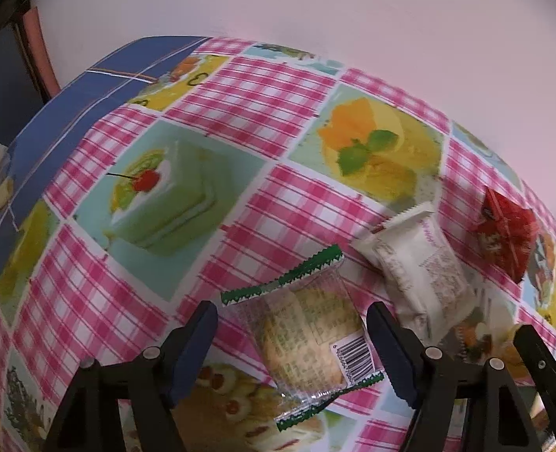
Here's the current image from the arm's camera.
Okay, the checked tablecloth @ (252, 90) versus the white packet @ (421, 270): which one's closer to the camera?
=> white packet
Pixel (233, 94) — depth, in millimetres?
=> 204
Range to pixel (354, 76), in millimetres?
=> 214
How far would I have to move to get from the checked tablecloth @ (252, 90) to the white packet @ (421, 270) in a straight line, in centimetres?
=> 20.8
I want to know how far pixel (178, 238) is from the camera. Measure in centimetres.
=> 13.8
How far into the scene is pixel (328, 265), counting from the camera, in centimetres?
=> 11.6
